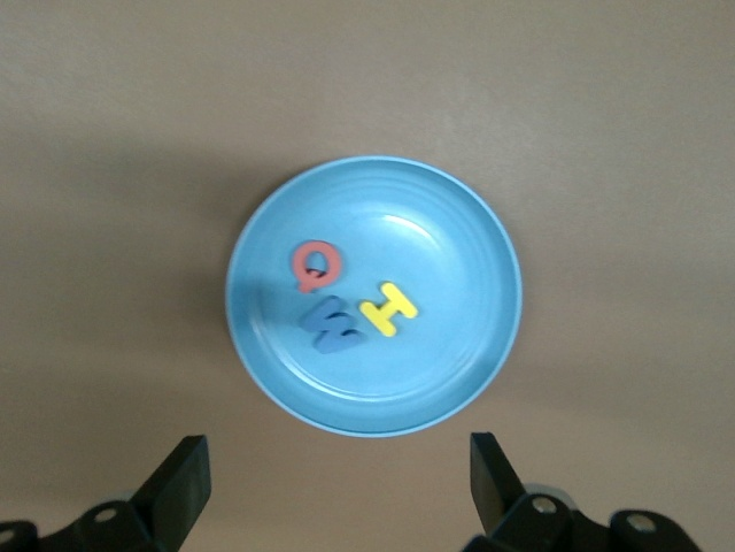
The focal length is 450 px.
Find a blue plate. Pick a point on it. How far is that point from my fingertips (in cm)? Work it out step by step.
Where the fingertips would meet: at (340, 439), depth ≈ 16.4 cm
Blue plate: at (379, 207), depth ≈ 30.1 cm
Ahead = object depth - fingertip depth = 30.1 - 16.4 = 13.7 cm
Right of the fingertips ≈ 1.7 cm
Down from the fingertips ≈ -10.7 cm
Total distance = √(ahead² + right² + down²) = √(13.7² + 1.7² + (-10.7)²) = 17.5 cm
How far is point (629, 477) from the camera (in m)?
0.368
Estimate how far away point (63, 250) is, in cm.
30.8
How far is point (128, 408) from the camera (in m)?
0.339
